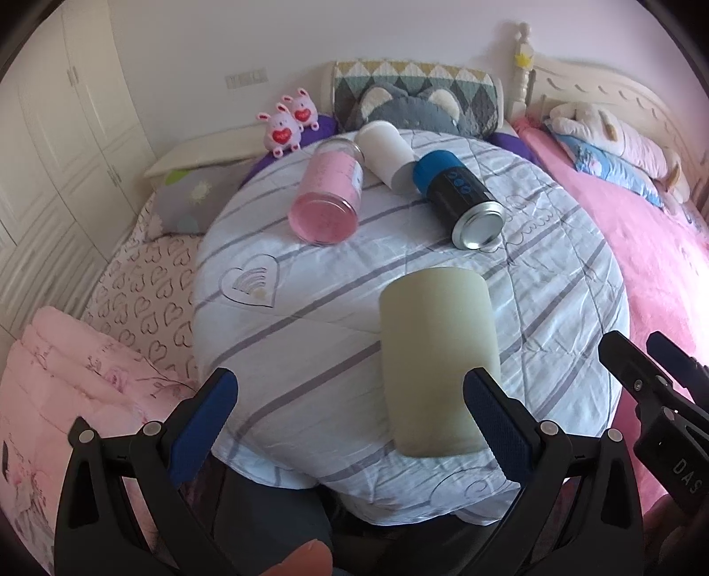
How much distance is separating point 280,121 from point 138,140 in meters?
1.499

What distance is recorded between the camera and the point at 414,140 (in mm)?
425

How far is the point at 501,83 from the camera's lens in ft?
2.499

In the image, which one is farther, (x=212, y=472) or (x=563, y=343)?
(x=212, y=472)

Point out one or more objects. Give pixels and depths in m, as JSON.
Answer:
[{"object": "pale green matte cup", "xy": [436, 368], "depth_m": 0.135}, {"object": "striped quilted bedspread", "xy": [310, 284], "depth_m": 0.247}]

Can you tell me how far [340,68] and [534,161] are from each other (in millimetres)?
832

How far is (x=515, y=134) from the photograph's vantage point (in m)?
0.811

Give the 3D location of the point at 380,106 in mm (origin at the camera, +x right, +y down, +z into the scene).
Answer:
(116, -665, 815)

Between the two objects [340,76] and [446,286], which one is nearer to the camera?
[446,286]

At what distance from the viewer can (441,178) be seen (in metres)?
0.255

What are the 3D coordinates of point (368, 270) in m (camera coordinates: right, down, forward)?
(0.018, -0.019, 0.252)

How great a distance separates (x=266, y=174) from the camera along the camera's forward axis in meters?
0.384

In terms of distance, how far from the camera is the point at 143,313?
78.8cm

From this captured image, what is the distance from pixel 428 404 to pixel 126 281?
1263mm

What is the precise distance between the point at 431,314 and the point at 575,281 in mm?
218

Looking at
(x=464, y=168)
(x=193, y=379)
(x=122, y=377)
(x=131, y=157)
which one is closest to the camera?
(x=464, y=168)

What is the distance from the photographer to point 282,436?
6.95 inches

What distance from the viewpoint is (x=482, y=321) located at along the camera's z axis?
0.146 m
